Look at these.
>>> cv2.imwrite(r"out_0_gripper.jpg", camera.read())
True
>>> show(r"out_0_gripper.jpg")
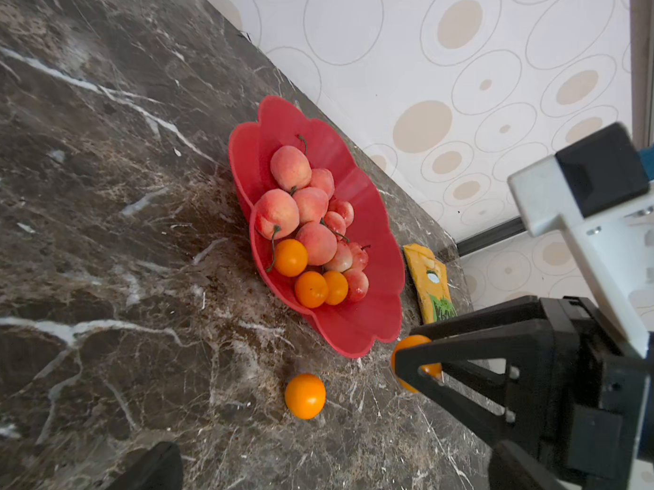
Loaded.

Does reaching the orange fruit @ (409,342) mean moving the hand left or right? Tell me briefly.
Confirmed: right.
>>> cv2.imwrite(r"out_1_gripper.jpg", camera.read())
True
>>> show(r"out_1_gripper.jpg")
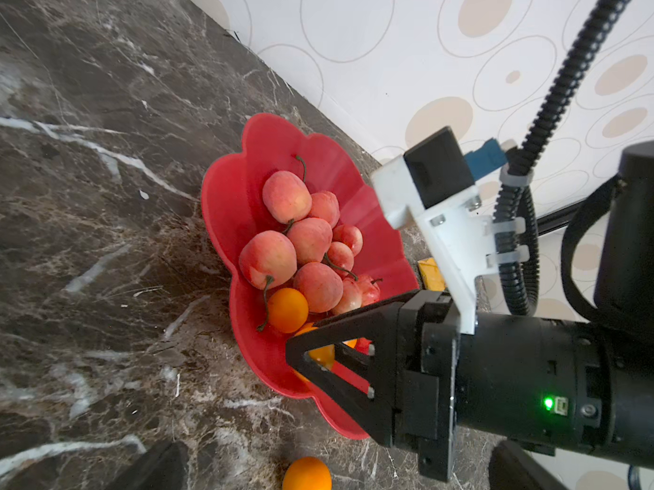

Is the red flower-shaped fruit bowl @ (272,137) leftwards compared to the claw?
yes
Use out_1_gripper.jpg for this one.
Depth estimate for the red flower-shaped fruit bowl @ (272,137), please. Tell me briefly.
Maybe 264 millimeters.
